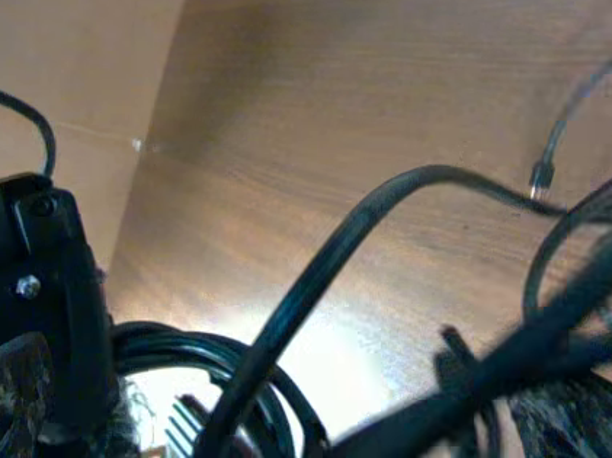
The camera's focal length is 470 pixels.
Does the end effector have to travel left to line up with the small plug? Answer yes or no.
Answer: No.
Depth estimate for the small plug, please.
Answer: The small plug appears at a camera distance of 392 mm.
